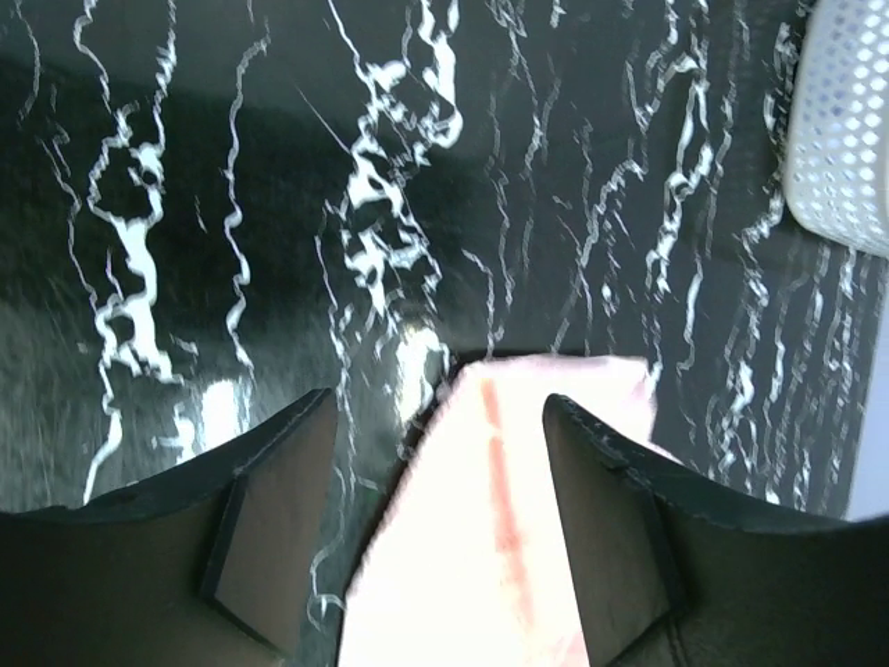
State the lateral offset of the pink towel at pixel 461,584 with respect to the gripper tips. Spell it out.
Right eleven millimetres.
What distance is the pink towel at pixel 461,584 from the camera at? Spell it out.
Three hundred seventeen millimetres.
